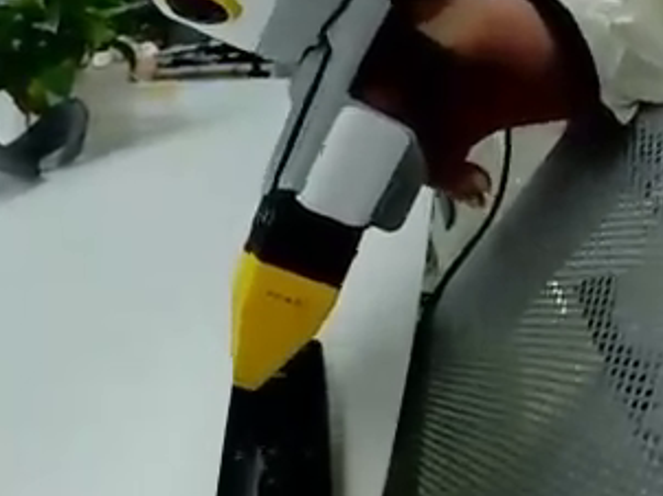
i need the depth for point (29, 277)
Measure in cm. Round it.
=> Around 28 cm
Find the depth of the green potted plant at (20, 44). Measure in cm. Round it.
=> Around 49 cm
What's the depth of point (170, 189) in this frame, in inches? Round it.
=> Around 17 in
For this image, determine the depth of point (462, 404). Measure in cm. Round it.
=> Around 17 cm
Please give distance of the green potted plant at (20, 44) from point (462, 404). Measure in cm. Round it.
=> Around 67 cm
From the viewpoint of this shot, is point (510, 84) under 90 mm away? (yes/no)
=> No
